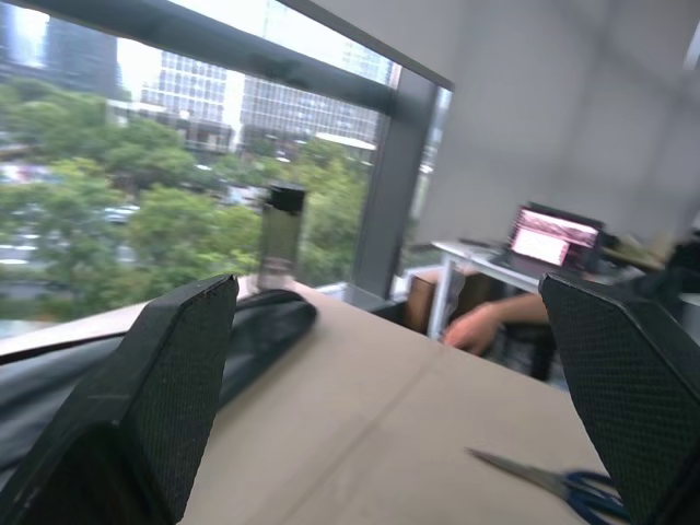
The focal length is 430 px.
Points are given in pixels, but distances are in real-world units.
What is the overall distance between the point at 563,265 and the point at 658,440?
1653 mm

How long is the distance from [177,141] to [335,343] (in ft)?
2.777

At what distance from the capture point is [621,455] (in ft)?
0.236

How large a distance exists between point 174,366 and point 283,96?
139.5 cm

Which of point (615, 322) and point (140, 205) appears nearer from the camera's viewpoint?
point (615, 322)

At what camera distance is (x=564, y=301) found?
0.301 ft

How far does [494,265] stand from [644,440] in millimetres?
1439

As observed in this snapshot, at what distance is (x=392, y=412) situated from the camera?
19.37 inches

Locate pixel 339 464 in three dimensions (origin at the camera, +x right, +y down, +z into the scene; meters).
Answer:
(-0.012, 0.187, 0.401)

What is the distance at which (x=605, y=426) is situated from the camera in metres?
0.076

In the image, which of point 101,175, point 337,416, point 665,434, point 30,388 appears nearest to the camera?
point 665,434

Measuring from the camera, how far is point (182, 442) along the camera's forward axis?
0.071 m

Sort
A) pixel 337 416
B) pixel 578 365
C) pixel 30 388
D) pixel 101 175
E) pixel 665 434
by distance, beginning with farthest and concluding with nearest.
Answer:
pixel 101 175, pixel 337 416, pixel 30 388, pixel 578 365, pixel 665 434

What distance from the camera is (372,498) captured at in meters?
0.370

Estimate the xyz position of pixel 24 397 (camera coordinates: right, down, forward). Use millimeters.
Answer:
(-261, 107, 340)

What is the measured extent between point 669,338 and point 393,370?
0.531 metres

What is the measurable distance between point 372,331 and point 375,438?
24.5 cm

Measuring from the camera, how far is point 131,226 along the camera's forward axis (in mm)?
1144

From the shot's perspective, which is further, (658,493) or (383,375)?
(383,375)

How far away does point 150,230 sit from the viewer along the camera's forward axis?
1178mm

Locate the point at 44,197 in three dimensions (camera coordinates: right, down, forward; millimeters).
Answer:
(-709, -154, 983)

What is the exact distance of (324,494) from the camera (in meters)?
0.363

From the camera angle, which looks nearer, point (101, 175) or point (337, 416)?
point (337, 416)
